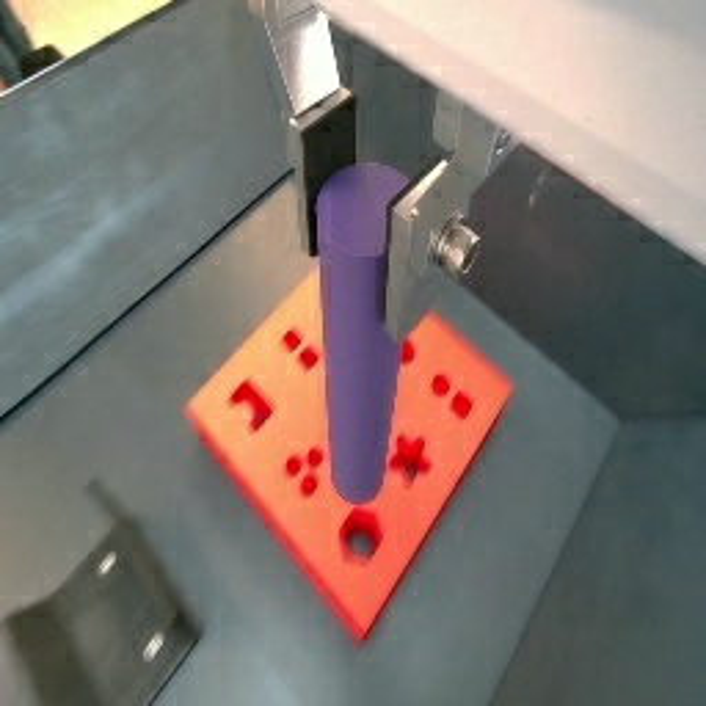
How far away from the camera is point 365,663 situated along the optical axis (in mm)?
373

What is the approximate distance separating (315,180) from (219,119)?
0.510 metres

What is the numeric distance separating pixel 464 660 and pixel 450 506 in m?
0.104

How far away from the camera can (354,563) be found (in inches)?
14.14

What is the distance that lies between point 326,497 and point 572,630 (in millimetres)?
221

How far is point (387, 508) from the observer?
0.379 meters

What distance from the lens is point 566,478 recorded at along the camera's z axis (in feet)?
1.457

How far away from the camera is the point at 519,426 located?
1.538ft

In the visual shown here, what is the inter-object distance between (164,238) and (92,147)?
0.356 ft

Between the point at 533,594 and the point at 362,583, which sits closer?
the point at 362,583

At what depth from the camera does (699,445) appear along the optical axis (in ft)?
1.280

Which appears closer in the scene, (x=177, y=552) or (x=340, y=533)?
(x=340, y=533)

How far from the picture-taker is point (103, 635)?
37.3cm

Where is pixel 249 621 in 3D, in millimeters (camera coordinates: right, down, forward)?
(-86, 182, 386)

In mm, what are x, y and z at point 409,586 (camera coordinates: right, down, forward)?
(60, 163, 399)

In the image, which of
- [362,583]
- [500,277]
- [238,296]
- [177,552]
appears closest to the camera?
[362,583]

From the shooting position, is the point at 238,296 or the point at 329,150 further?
the point at 238,296

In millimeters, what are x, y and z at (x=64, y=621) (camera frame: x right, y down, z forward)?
(-248, 179, 376)

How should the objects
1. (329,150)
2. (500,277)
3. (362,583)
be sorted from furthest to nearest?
(500,277) → (362,583) → (329,150)

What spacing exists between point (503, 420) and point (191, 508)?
33.5 centimetres

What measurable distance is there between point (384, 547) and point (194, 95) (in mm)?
487

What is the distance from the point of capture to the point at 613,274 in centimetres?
39.8

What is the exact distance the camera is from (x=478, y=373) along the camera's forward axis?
437 millimetres
